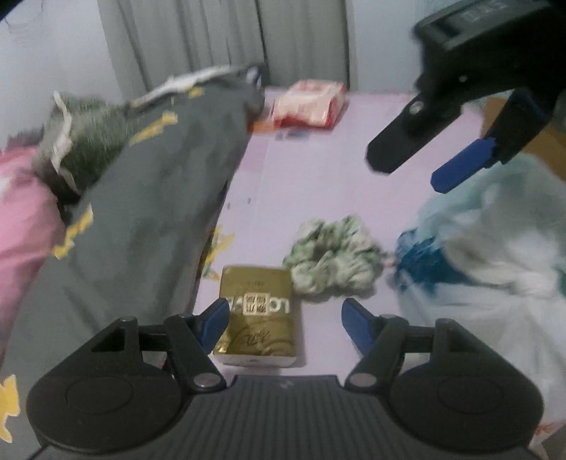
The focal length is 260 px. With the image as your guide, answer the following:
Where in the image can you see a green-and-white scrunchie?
(333, 259)

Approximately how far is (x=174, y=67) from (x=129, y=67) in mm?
496

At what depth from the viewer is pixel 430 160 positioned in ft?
1.16

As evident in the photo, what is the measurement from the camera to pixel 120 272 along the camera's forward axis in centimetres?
18.6

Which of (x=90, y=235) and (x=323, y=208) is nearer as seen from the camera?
(x=90, y=235)

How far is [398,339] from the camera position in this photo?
0.08 metres

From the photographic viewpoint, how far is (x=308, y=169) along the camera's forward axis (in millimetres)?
354

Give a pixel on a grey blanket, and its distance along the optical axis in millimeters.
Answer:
(148, 197), 240 millimeters

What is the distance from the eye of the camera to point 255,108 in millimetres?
443

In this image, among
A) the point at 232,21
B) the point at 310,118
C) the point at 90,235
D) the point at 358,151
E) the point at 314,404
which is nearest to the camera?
the point at 314,404

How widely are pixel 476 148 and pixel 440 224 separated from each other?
0.08 metres

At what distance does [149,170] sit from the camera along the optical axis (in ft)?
0.87

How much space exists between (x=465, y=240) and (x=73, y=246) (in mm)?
339

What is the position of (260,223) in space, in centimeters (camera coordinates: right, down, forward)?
(-2.8, -1.6, 27.9)

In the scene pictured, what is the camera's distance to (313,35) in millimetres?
1705

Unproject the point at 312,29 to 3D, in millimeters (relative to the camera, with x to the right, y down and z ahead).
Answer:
(212, -1732, 1666)

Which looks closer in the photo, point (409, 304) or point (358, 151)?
point (409, 304)

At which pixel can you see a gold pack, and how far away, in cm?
(258, 311), 18.1 cm

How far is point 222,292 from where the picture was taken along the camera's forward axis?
0.629 ft

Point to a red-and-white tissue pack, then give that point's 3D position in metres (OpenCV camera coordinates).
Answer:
(307,104), at (0.037, -0.239, 0.425)

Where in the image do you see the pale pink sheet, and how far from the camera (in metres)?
(317, 170), 0.353 metres

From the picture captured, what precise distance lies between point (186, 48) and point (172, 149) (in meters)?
2.36
